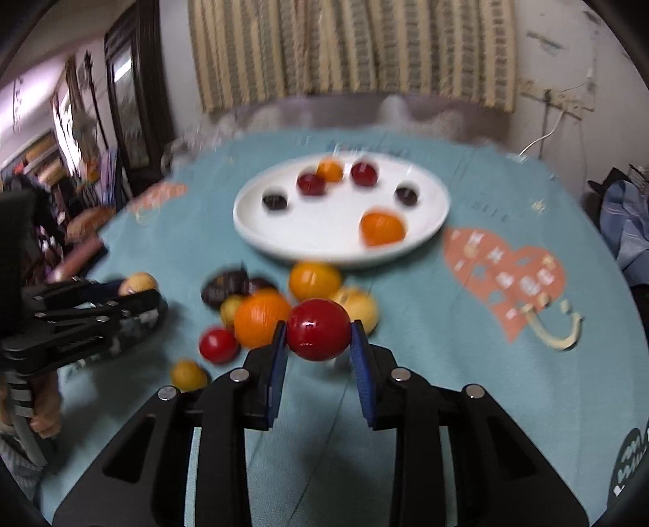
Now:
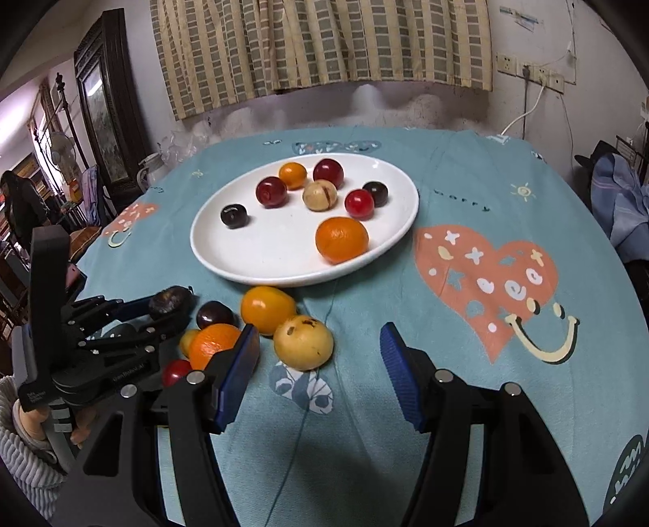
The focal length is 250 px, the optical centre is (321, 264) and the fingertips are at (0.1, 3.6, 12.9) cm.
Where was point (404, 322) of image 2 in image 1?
[436, 304]
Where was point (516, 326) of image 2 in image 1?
[530, 315]
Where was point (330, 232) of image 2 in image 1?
[375, 221]
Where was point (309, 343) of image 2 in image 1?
[362, 311]
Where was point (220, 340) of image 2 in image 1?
[271, 309]
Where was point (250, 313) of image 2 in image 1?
[299, 286]
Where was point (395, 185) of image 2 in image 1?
[427, 189]
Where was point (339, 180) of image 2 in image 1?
[375, 179]
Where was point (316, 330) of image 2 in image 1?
[368, 301]
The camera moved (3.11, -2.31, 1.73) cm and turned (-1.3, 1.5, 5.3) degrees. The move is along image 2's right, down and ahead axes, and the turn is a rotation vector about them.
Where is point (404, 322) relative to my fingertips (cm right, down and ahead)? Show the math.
Same point in image 1: (436, 304)
Lens distortion: small
Corrected for the turn = (436, 304) rotated by (1.3, -1.5, -5.3) degrees = (431, 287)
Parallax in y = 287 − 322 = -35 px
Pixels from centre = 287 − 264 = 23 px
Depth = (focal length × move down − pixels from centre × move ahead) ÷ parallax = (250 × (-2.31) − 23 × 1.73) ÷ (-35) = (-577.5 − 39.79) ÷ (-35) = -617.29 ÷ (-35) = 17.6 cm
Right of the camera ≈ 6.3 cm
Down from the camera ≈ 4.3 cm
From the fingertips = (right, down, depth) − fingertips = (6.3, 4.3, 17.6) − (0.1, 3.6, 12.9) = (6.2, 0.7, 4.7) cm
Between the fingers? no
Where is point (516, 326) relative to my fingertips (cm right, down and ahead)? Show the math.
Same point in image 1: (530, 315)
Lens distortion: too large to triangulate
Depth ≈ 14.1 cm
Right of the camera ≈ 14.7 cm
Down from the camera ≈ 4.6 cm
From the fingertips = (right, down, depth) − fingertips = (14.7, 4.6, 14.1) − (0.1, 3.6, 12.9) = (14.6, 1.0, 1.2) cm
Between the fingers? no
